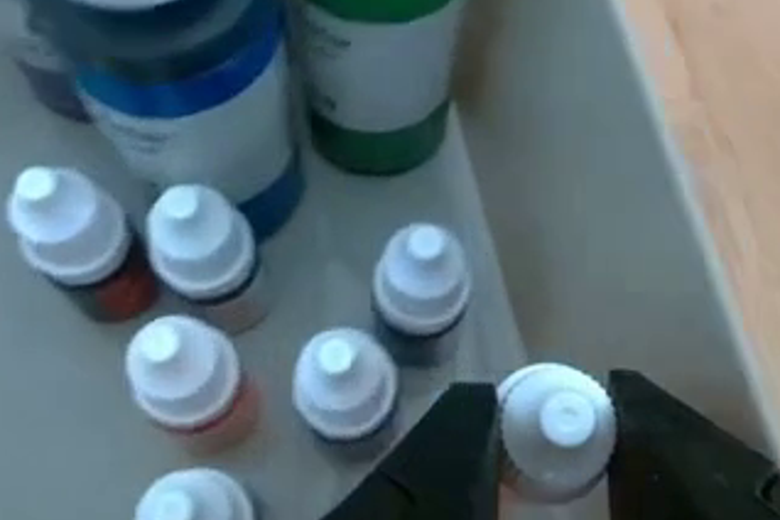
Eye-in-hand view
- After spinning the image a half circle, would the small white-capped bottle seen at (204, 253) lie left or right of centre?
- right
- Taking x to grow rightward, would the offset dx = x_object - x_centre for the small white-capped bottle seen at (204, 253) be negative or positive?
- negative
